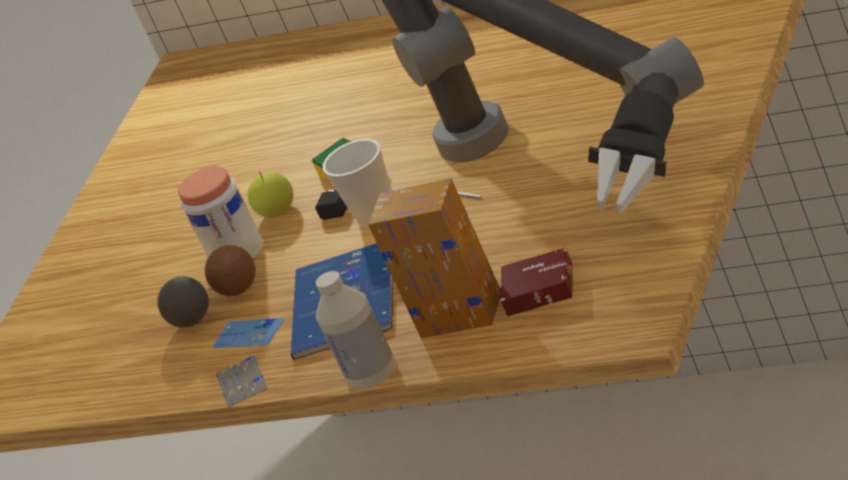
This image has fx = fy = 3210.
Input: Check whether the distance from the camera to the bottle at pixel (353, 333) exceeds 7 metres. Yes or no?
Output: no
Input: Report the depth value at point (415, 117). In meters, please.
Output: 4.39 metres
Input: Estimate depth: the jar at pixel (218, 211). In meters, please.
Output: 4.18 metres
